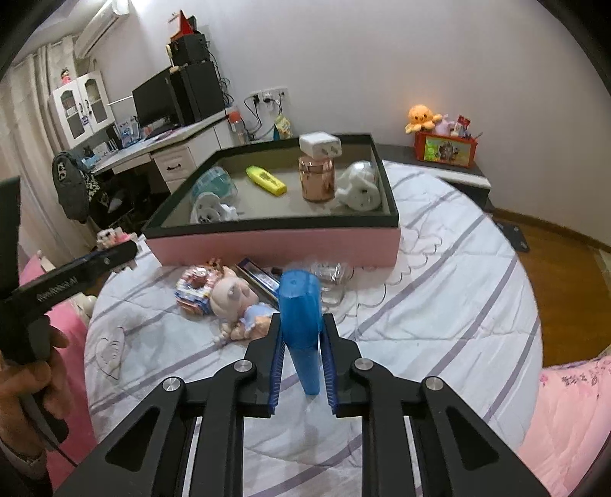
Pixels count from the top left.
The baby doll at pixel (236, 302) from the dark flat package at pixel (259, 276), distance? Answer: Approximately 1.4 inches.
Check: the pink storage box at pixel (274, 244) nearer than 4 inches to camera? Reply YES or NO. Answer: NO.
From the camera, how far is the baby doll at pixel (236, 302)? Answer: Approximately 7.0 inches.
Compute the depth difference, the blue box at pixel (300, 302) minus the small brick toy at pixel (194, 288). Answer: Approximately -4.9 inches.
